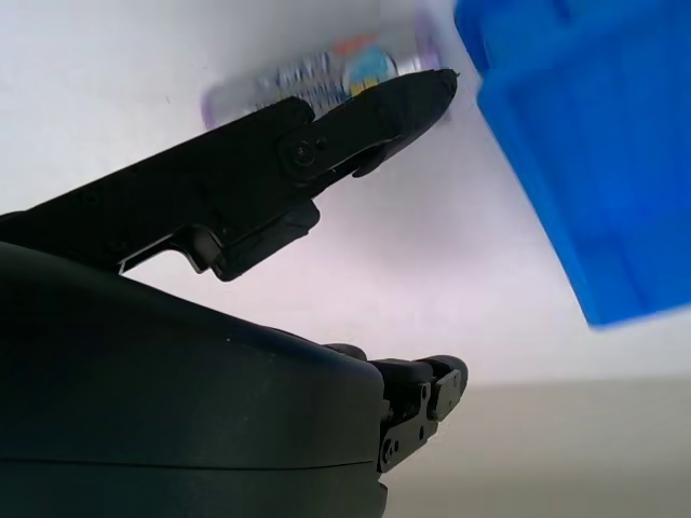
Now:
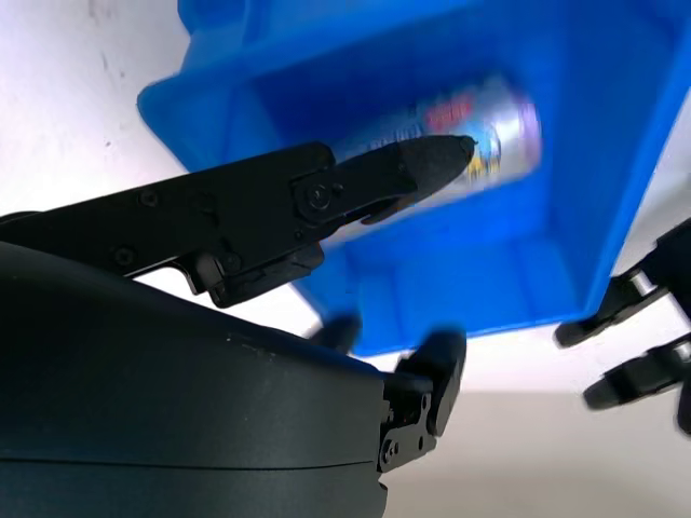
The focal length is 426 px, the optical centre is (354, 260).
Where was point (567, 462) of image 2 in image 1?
out of view
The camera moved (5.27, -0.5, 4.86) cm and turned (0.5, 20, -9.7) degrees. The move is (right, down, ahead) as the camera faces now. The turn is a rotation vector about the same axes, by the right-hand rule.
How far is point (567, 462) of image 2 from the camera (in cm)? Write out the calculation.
Match in image 1: out of view, so can't triangulate
Depth by eye ≈ 62.2 cm
